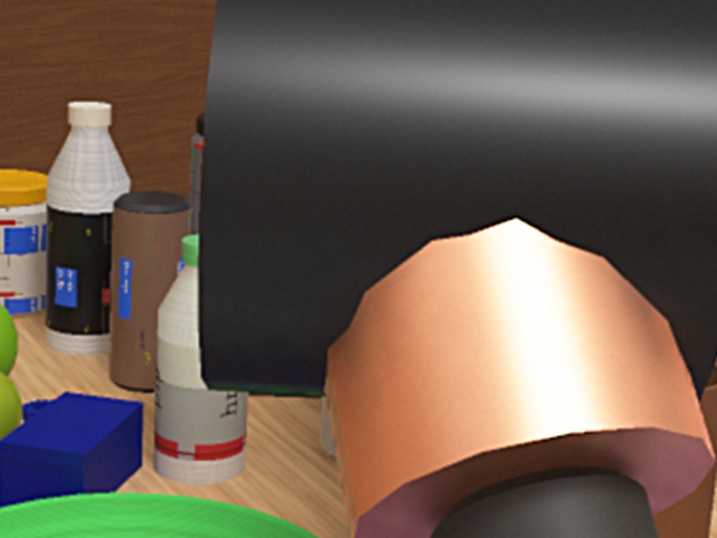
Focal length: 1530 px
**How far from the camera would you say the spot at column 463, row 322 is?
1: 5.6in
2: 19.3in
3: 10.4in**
3

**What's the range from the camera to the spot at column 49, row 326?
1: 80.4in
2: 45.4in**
2

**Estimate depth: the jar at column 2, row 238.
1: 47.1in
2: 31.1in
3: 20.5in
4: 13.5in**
1

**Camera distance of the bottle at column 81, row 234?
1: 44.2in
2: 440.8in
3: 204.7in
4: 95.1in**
1

